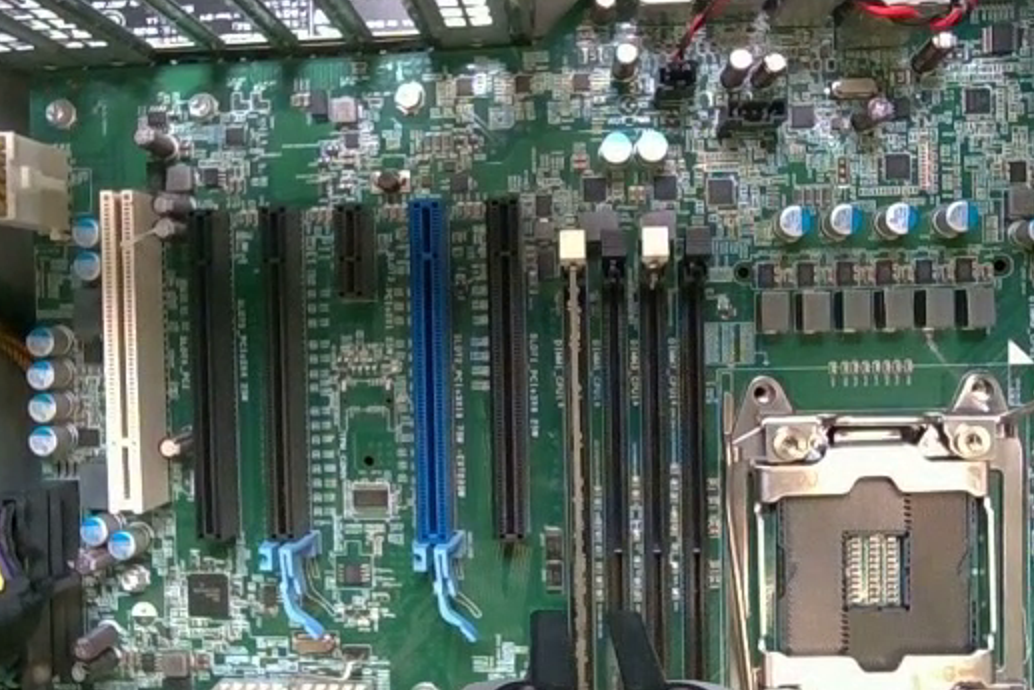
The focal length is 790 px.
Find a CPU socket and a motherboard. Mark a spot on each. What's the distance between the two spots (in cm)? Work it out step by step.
CPU socket: pixel (879, 561), depth ≈ 20.8 cm
Motherboard: pixel (545, 399), depth ≈ 21.5 cm
Gap across the image ≈ 9.9 cm
Depth gap = 21.5 − 20.8 = 0.7 cm
Total distance = √(gap across the image² + depth gap²) = √(9.9² + 0.7²) = 9.9 cm
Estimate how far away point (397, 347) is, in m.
0.22
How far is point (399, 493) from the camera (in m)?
0.22
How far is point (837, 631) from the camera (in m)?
0.21
